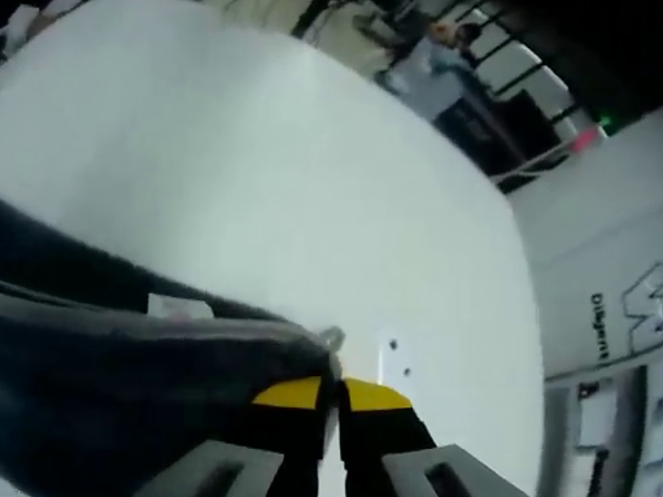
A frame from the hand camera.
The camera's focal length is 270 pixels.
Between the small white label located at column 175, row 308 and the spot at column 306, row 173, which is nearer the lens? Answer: the small white label located at column 175, row 308
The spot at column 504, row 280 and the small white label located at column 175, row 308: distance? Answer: about 57.4cm
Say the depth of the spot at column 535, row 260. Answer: about 182.2cm
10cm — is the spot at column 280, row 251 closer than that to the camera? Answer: no
